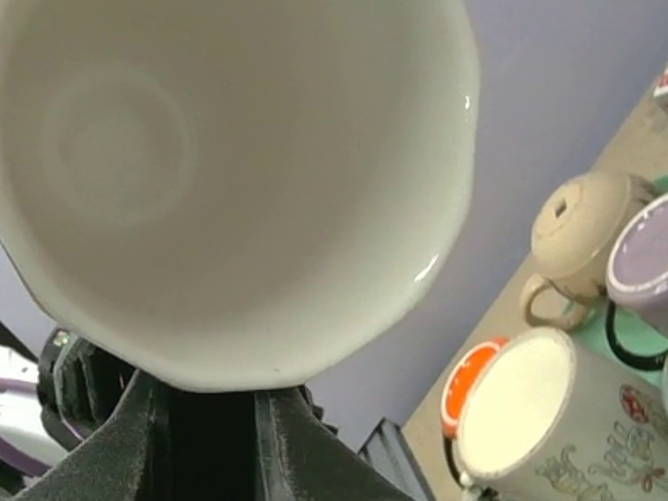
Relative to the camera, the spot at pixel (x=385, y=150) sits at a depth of 0.134 m.
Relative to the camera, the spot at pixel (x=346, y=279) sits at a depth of 0.129 m.
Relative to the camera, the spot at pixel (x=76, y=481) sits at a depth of 0.079 m.
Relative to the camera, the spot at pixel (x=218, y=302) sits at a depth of 0.132 m.
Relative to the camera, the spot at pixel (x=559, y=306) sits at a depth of 0.606 m.
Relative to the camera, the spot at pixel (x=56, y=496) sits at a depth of 0.074 m.
